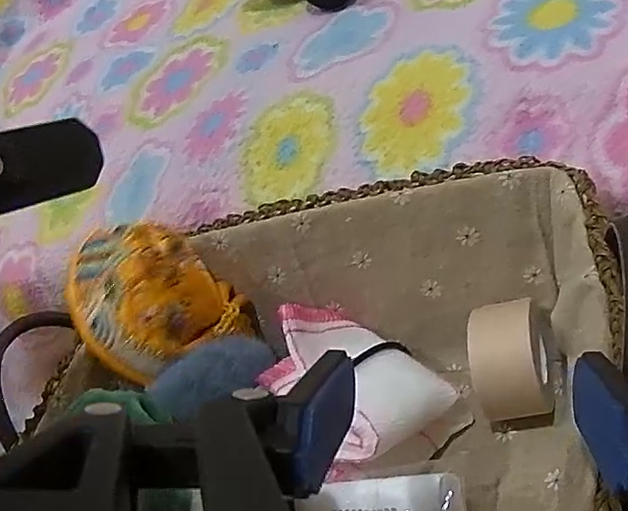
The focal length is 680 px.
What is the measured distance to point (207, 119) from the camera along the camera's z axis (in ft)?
1.166

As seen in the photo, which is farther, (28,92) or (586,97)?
(28,92)

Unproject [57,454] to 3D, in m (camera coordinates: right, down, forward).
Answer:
(-0.037, 0.028, 0.088)

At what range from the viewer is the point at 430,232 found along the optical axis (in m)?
0.277

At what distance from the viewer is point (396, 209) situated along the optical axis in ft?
0.912

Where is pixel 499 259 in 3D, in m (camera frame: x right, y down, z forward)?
(0.075, 0.002, 0.270)

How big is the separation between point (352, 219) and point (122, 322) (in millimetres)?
106

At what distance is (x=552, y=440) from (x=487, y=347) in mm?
50

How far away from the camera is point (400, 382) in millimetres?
261

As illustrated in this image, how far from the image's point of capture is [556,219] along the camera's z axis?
0.243m

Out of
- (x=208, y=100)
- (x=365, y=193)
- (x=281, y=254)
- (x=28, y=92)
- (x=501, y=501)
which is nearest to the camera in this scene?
(x=501, y=501)

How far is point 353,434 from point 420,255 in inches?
3.28

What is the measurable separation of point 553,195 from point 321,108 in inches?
4.94

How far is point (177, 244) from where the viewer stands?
0.309 m

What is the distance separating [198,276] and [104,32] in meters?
0.291

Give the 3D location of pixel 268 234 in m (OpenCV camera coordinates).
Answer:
(-0.021, -0.009, 0.310)

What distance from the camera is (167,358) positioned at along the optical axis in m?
0.278

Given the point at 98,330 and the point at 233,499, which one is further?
the point at 98,330

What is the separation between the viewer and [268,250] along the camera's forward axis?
314 millimetres

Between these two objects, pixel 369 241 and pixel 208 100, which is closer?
pixel 369 241

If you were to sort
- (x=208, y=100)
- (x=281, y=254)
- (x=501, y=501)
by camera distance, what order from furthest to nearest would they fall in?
(x=208, y=100) → (x=281, y=254) → (x=501, y=501)

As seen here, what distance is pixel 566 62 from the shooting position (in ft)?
0.893

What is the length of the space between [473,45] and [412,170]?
0.231 ft
